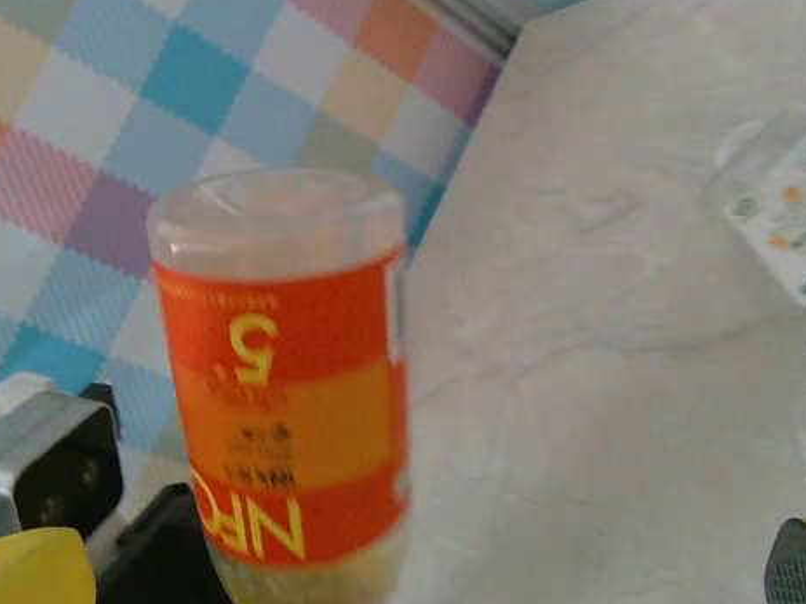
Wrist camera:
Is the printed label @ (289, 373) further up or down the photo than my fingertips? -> Up.
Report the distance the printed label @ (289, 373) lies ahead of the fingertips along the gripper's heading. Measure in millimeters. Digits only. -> 53
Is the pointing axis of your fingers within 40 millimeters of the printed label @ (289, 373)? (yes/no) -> Yes.
